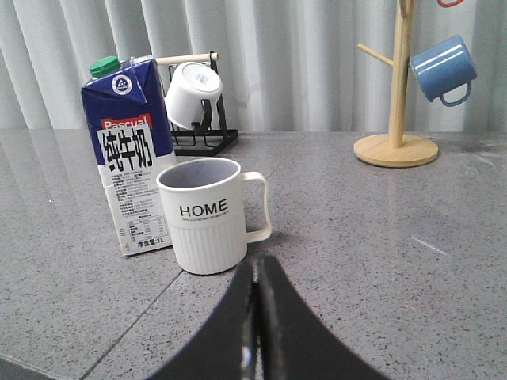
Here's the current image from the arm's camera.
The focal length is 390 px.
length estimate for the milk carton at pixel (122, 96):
208 mm
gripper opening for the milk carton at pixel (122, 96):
76 mm
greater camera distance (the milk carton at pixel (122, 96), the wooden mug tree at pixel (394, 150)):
The wooden mug tree
